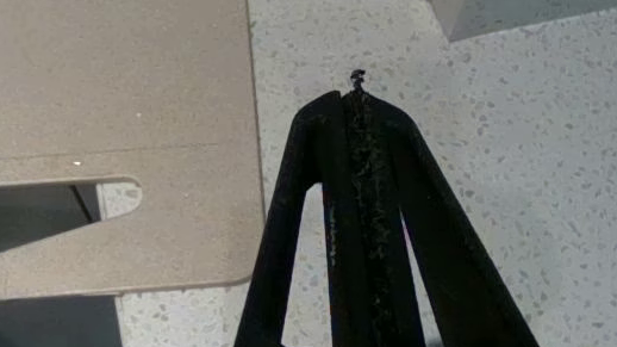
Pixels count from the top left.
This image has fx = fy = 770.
Query: Depth reading at the speckled worktop at pixel x=584, y=251? (Unit: centimetres) Answer in a sentence.
Result: Measured from the camera, the speckled worktop at pixel x=584, y=251 is 32.3 cm away.
Query: Report the depth value at the point at x=212, y=156. (Unit: centimetres) Answer in a sentence.
Result: The point at x=212, y=156 has a depth from the camera of 33.5 cm.
Query: Please report the distance between the lens and the point at x=365, y=60. (Unit: centimetres) Answer in a sentence.
Result: The point at x=365, y=60 is at a depth of 36.1 cm.
